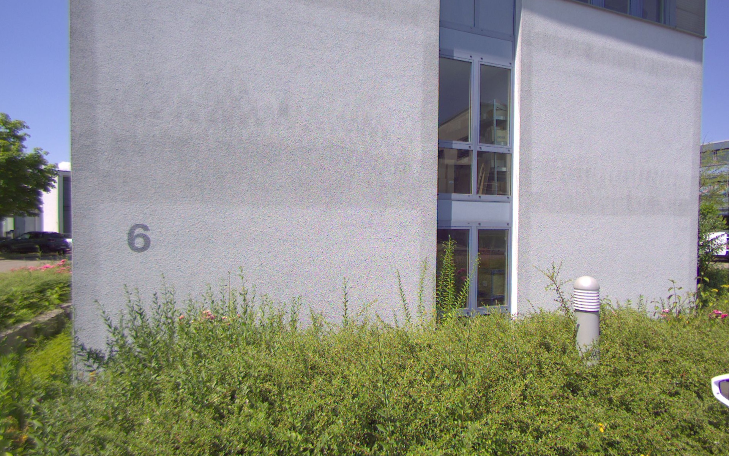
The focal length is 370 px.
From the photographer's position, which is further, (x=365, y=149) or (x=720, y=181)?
(x=720, y=181)

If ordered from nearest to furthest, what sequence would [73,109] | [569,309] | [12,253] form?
[73,109], [569,309], [12,253]

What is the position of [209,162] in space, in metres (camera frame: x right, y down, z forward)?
(-2.41, -1.00, 5.70)

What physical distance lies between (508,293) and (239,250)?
5.48m

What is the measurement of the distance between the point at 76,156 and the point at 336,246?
3898mm

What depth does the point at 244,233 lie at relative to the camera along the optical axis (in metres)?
5.93

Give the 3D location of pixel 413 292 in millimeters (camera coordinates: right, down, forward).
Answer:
(856, 1106, 6934)

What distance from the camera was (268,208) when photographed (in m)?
6.05

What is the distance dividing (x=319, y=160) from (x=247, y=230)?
162cm

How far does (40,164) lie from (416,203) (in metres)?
26.5

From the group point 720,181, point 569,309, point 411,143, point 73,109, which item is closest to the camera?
point 73,109

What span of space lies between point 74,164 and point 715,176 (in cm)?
4348

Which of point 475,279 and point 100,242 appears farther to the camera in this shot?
point 475,279

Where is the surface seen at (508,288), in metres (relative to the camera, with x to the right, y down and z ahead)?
(2.99, 1.17, 7.91)

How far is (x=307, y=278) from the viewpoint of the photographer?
6263 millimetres

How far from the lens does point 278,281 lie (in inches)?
241

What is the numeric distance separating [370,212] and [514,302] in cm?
364

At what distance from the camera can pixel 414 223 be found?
273 inches

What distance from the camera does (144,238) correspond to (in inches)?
215

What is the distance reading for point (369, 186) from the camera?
661 cm

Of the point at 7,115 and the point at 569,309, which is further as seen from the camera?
the point at 7,115

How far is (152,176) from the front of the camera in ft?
17.8

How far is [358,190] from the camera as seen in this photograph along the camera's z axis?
21.3ft
